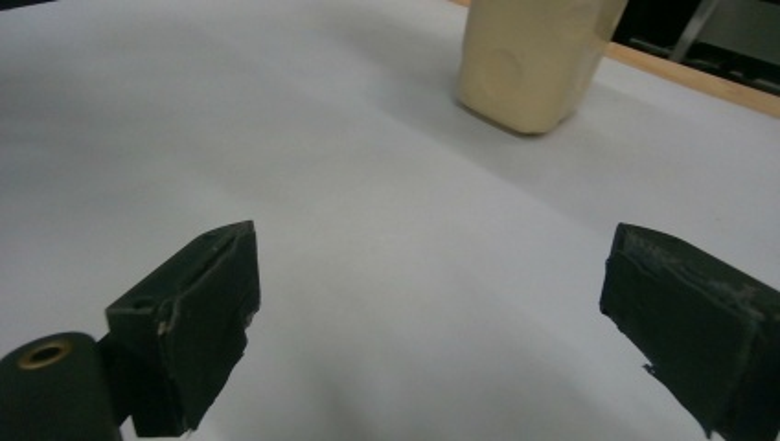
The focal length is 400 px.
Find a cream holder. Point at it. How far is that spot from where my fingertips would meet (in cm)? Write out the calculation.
Where the fingertips would meet: pixel (421, 243), depth: about 11.2 cm
Cream holder: pixel (532, 59), depth: about 24.6 cm
Forward = object depth - fingertip depth = 24.6 - 11.2 = 13.4 cm
Right of the fingertips: about 8.0 cm
Down from the fingertips: about -10.6 cm
Straight-line distance = sqrt(forward^2 + right^2 + down^2) = sqrt(13.4^2 + 8.0^2 + (-10.6)^2) = 18.9 cm
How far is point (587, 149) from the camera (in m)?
0.283
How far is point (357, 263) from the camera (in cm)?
20.8
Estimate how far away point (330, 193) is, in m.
0.242
